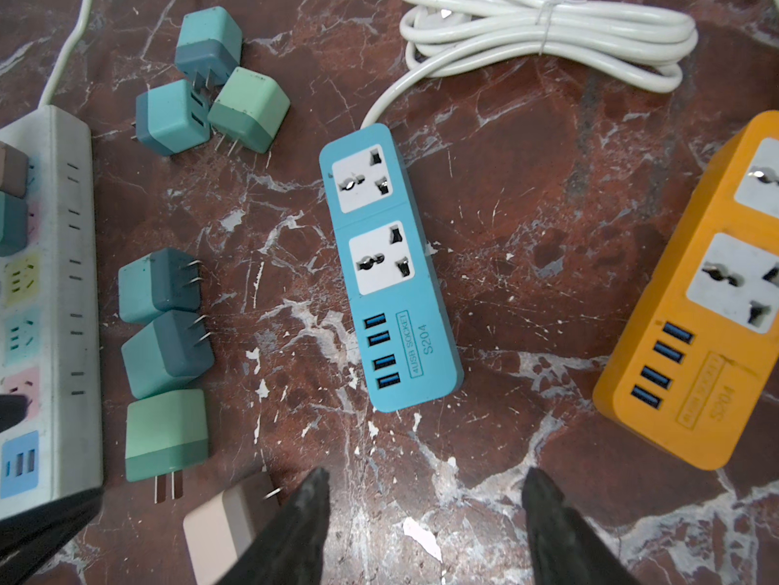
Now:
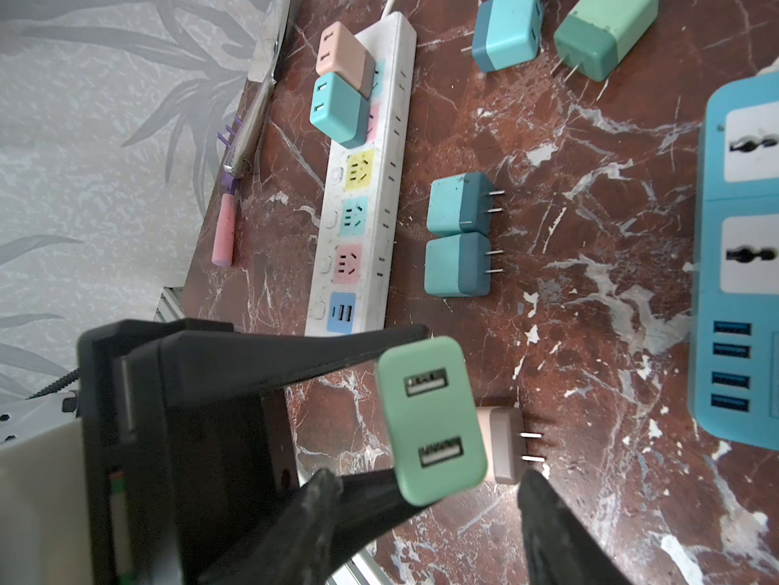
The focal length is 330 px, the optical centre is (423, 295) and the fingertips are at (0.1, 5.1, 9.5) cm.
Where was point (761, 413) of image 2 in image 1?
[407, 378]
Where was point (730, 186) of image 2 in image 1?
[346, 215]
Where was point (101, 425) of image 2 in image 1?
out of view
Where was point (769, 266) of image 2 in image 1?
[382, 266]
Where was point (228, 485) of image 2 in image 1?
out of view
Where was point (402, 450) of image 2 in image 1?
out of view
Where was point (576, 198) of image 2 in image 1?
[269, 251]
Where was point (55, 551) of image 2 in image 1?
out of view
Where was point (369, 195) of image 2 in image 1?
[40, 303]
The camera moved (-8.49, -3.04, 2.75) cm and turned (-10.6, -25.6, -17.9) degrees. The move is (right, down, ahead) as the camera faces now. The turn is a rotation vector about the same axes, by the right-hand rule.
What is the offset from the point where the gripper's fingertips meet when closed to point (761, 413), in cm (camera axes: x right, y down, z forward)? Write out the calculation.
In image 1: (407, 378)
Lens distortion: small
With the camera's turn undone = (407, 378) rotated by (10.6, 25.6, 17.9) degrees = (541, 333)
Shift in x = 541 - 761 = -220 px
Pixels from centre = 541 - 423 = 118 px
Depth = (focal length × move right - pixels from centre × move ahead) / shift = (330 × (-8.49) - 118 × 2.75) / (-220) = (-2801.7 - 324.5) / (-220) = -3126.2 / (-220) = 14.2 cm
Right of the camera ≈ 14.6 cm
Down from the camera ≈ 4.7 cm
From the fingertips = (right, down, depth) - fingertips = (14.6, 4.7, 14.2) - (0.1, 5.1, 9.5) = (14.5, -0.4, 4.7) cm
Between the fingers? no
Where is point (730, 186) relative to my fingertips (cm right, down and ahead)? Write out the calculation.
In image 1: (346, 215)
Lens distortion: small
With the camera's turn undone = (346, 215) rotated by (10.6, 25.6, 17.9) degrees = (535, 147)
Shift in x = 535 - 730 = -195 px
Pixels from centre = 535 - 423 = 112 px
Depth = (focal length × move right - pixels from centre × move ahead) / shift = (330 × (-8.49) - 112 × 2.75) / (-195) = (-2801.7 - 308) / (-195) = -3109.7 / (-195) = 15.9 cm
Right of the camera ≈ 14.9 cm
Down from the camera ≈ -4.9 cm
From the fingertips = (right, down, depth) - fingertips = (14.9, -4.9, 15.9) - (0.1, 5.1, 9.5) = (14.8, -10.0, 6.4) cm
Between the fingers? no
